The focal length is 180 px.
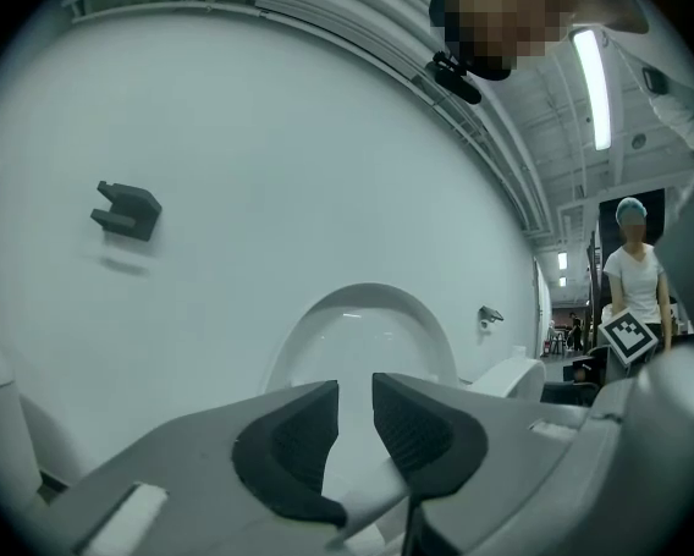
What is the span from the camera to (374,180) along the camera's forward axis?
70.1 cm

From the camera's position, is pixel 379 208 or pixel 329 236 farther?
pixel 379 208

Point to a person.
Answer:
[632, 274]

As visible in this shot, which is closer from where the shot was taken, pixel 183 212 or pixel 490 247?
pixel 183 212

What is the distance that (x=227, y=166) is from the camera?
0.439 m

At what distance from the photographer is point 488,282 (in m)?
1.150

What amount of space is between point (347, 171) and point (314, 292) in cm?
46.7

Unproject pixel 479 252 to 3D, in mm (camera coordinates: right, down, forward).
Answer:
(925, -183, 1123)

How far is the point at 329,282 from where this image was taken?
21.67 inches

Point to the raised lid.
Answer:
(369, 334)

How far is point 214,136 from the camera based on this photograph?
16.48 inches

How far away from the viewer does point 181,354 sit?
0.338 meters

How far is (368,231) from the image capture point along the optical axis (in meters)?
0.648

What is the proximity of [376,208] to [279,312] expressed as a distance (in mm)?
514

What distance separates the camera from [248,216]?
460 mm

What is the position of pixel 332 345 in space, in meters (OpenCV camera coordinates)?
(-0.021, 0.100, 0.264)

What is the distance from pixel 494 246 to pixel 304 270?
158.9 centimetres

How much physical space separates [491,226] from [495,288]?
0.556 m

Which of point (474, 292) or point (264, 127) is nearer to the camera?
point (264, 127)
